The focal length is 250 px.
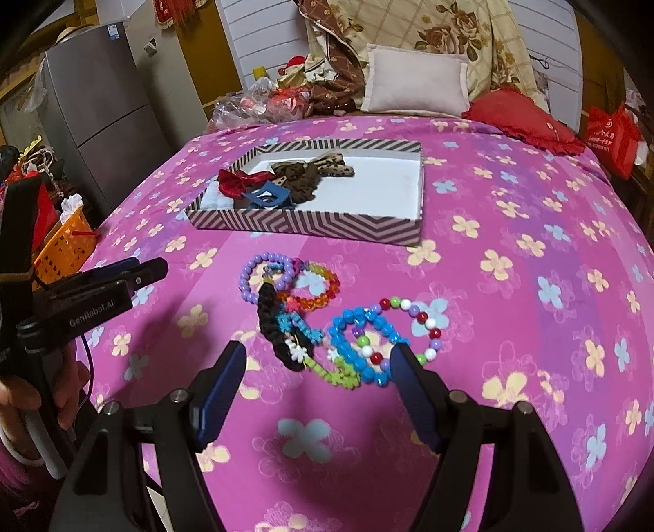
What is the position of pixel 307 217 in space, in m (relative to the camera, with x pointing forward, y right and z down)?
(0.267, -0.009, -0.068)

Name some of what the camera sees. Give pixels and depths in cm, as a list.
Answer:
- bed (511,327): 16.5 cm
- striped tray (311,224): 27.4 cm

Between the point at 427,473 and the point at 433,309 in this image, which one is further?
the point at 433,309

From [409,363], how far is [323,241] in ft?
0.66

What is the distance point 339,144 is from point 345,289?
303 mm

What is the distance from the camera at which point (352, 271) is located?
244 mm

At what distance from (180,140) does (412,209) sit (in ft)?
6.22

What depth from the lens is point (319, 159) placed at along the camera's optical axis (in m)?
0.37

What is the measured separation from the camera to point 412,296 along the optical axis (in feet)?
0.69

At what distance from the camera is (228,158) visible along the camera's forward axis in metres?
0.57

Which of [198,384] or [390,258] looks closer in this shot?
[198,384]

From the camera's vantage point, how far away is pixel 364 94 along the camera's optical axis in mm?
760

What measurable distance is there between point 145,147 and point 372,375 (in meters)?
1.61

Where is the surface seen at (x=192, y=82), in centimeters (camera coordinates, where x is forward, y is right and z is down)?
(106.9, -78.0, -124.8)

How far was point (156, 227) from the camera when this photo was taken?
0.42 metres

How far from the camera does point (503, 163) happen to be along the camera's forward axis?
0.34m

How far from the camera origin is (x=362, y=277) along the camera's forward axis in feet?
0.78

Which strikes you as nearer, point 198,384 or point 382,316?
point 198,384
